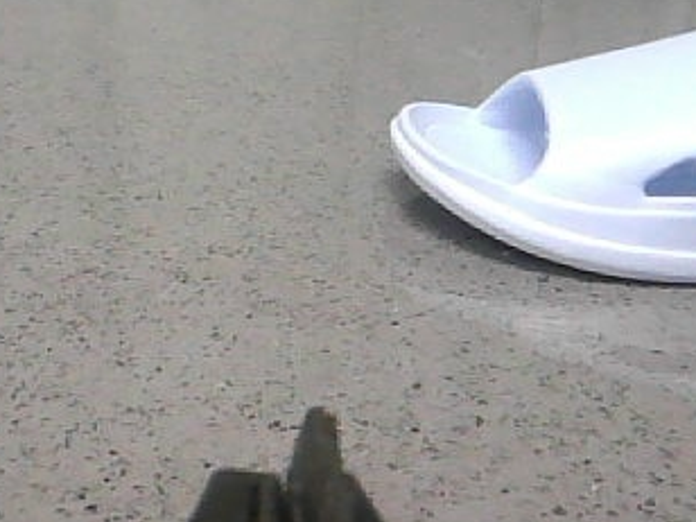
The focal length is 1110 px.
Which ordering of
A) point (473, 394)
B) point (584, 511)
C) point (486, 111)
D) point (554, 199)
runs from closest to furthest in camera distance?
point (584, 511)
point (473, 394)
point (554, 199)
point (486, 111)

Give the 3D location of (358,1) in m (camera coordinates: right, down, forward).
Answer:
(0.006, -0.159, 0.686)

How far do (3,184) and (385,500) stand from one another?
0.213 meters

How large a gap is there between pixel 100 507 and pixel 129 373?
0.054m

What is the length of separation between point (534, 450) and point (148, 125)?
0.253m

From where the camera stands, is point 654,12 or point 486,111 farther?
point 654,12

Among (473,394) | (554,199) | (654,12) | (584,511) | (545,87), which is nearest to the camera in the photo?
(584,511)

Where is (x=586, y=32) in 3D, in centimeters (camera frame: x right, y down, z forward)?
(13.5, -12.9, 64.2)

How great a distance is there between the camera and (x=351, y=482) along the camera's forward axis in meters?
0.111

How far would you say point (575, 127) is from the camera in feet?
1.173

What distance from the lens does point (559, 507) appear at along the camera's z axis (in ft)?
0.797

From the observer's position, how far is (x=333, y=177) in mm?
417

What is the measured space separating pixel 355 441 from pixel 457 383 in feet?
0.131

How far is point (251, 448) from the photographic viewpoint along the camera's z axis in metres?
0.254

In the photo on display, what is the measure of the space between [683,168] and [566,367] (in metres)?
0.085

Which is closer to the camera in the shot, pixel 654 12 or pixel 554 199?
pixel 554 199

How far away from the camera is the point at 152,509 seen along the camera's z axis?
0.231 metres

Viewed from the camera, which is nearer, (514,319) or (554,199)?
(514,319)

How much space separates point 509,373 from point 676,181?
95mm

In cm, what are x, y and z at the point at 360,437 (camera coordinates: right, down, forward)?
(0.3, 4.2, 26.1)

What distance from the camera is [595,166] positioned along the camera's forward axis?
1.135 feet

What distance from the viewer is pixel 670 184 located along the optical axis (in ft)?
1.135

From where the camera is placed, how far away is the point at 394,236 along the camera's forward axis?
1.216 feet
